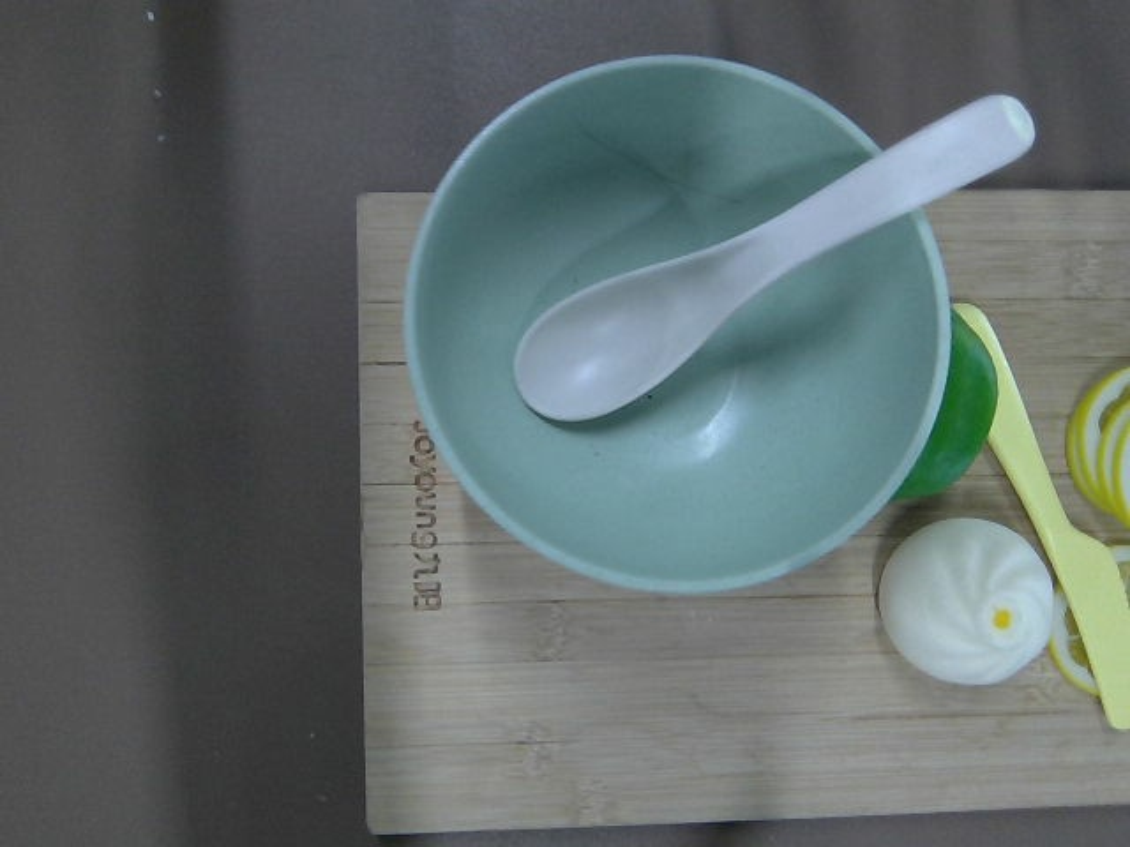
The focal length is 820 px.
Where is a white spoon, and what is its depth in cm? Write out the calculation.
Pixel: (760, 256)
Opposite edges: (522, 393), (1026, 112)
Apparent span = √((1026 − 522)² + (393 − 112)²) = 577 px
Physical span ≈ 15.0 cm
Distance from the camera = focal length × physical span / apparent span = 820 × 15.0 / 577 = 21.3 cm
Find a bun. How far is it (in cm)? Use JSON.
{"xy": [968, 600], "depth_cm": 28.2}
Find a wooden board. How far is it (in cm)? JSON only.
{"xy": [583, 708], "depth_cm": 31.0}
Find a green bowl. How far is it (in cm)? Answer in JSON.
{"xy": [760, 415], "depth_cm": 25.0}
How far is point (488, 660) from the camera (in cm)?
30.8
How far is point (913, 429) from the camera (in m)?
0.204
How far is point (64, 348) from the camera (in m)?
0.308
